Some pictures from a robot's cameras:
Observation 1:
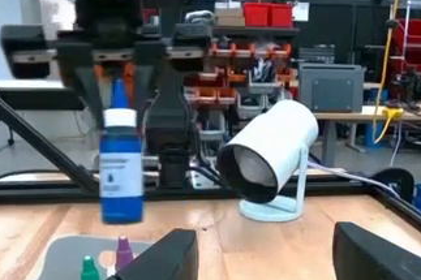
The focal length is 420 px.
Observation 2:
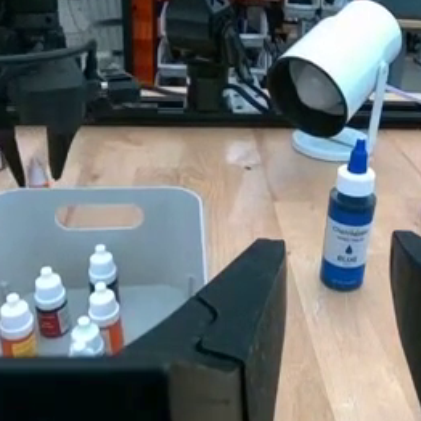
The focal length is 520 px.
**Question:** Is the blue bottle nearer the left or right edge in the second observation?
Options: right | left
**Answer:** right

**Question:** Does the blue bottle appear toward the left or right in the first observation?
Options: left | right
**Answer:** left

